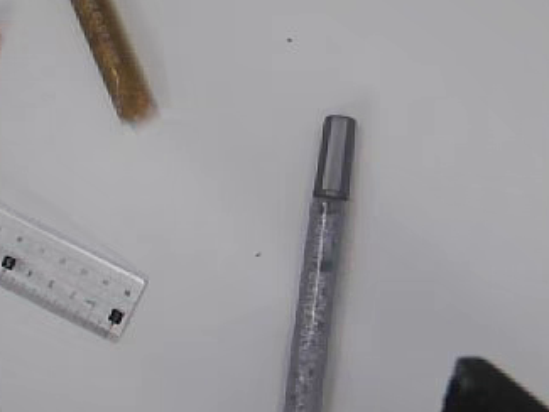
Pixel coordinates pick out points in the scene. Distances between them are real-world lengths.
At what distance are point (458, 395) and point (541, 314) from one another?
219 mm

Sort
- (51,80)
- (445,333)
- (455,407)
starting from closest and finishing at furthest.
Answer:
(455,407), (445,333), (51,80)

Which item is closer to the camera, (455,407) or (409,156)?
(455,407)

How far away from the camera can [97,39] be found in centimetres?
33.5

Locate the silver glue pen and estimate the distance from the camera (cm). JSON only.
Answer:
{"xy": [316, 286], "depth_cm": 31.4}

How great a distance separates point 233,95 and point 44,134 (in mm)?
82

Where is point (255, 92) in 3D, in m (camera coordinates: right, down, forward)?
(-0.008, -0.046, 0.337)

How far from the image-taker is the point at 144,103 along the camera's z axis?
13.14 inches

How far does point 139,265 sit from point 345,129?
100mm

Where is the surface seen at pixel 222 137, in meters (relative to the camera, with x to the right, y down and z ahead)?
(-0.021, -0.028, 0.336)

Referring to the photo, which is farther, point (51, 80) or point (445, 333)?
point (51, 80)

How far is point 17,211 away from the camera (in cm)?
34.3

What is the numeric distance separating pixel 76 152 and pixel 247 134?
0.239 feet

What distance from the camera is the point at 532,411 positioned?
0.334 ft

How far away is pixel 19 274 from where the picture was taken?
33.5cm

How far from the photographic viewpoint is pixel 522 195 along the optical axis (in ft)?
1.050

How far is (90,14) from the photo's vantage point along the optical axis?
1.101 feet

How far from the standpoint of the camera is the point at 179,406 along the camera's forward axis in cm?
32.7
